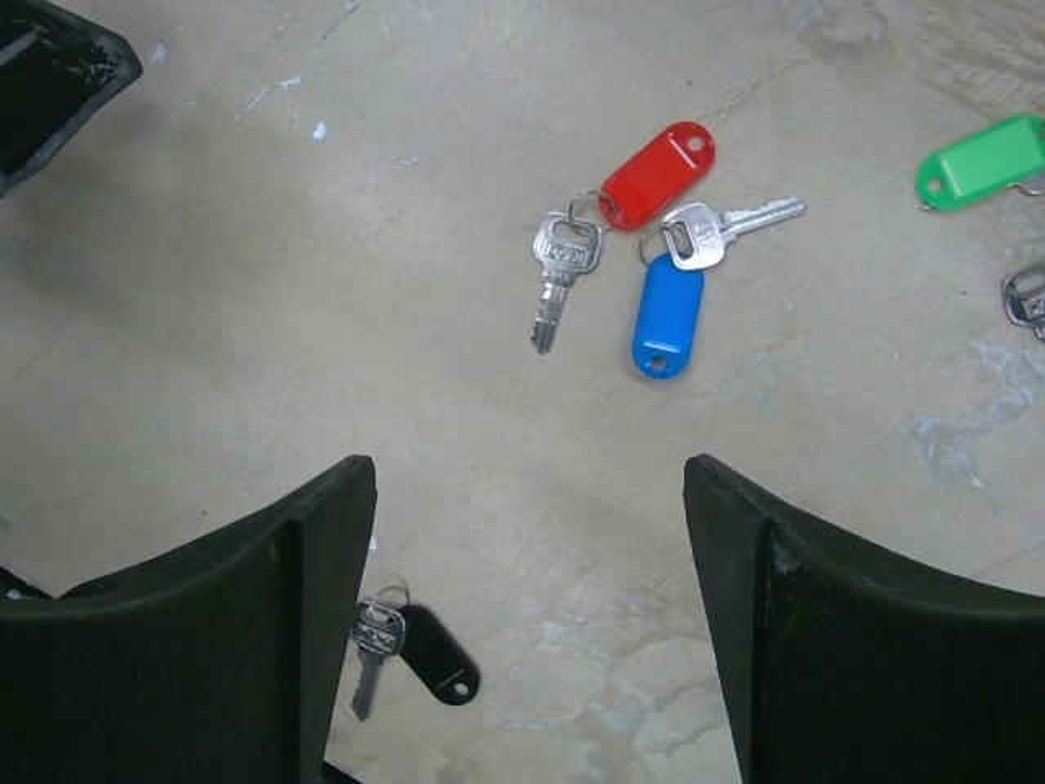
Input: In the camera's view, should the gripper head right or left to get from the red-tagged key at pixel 676,159 to the green tag at pixel 1000,155?
Output: right
Input: If a waterline drawn on the image rose steadily from its bottom edge, which of the red-tagged key at pixel 676,159 or the blue tag at pixel 673,293 would it reach last?
Output: the red-tagged key
Input: If you number the objects in this photo along a horizontal line so that the red-tagged key at pixel 676,159 gets a larger number than the green tag at pixel 1000,155, do you start counting from the left or right?
Output: right
